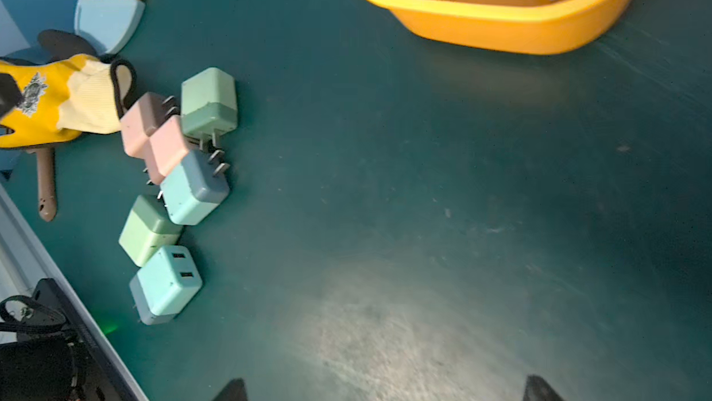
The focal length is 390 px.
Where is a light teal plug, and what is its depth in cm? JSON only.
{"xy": [209, 103], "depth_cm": 31.3}
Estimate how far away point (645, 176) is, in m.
0.20
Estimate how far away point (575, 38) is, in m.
0.20
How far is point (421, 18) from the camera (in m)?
0.22
